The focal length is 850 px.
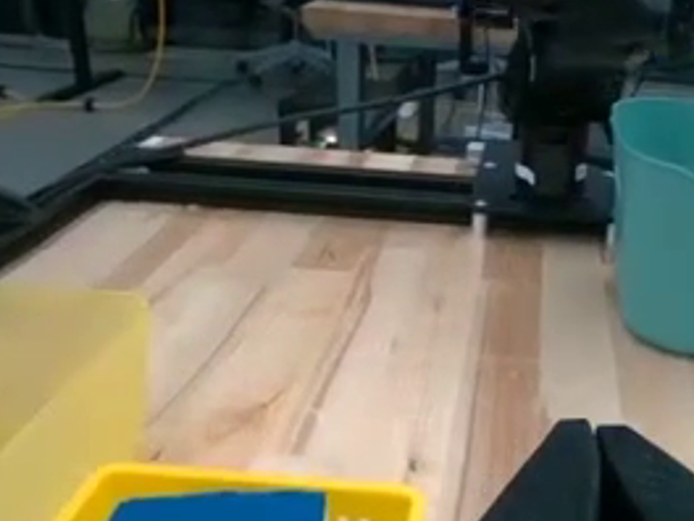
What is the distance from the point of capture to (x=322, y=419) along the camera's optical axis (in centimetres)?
44.1

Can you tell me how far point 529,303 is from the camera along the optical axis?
1.833 feet

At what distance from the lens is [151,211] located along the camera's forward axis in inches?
28.74

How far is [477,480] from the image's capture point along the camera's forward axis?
38.6 cm

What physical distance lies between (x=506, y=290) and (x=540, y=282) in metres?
0.030

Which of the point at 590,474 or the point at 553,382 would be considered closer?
the point at 590,474

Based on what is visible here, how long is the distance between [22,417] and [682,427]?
0.325 m

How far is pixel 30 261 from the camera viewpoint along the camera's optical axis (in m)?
0.640

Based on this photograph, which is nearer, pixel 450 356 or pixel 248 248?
pixel 450 356

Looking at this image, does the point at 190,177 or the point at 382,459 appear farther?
the point at 190,177

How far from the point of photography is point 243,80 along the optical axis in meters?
4.653

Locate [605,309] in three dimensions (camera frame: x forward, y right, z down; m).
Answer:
(0.547, 0.172, 0.032)

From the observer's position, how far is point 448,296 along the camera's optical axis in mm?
571

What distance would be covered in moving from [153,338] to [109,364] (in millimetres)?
159

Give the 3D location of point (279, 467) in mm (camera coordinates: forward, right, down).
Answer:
(404, -30, 96)

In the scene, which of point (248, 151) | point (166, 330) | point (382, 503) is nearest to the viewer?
point (382, 503)

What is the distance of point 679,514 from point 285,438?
0.366m

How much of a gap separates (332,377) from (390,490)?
19.0 cm

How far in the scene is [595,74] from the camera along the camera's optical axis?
61.7 centimetres

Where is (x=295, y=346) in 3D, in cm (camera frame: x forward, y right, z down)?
(51.4, -2.8, 5.1)

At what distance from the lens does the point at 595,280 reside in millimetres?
593

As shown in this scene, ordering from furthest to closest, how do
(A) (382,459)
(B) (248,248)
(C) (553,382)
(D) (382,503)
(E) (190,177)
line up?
(E) (190,177) > (B) (248,248) > (C) (553,382) > (A) (382,459) > (D) (382,503)

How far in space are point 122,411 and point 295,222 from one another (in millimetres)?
326
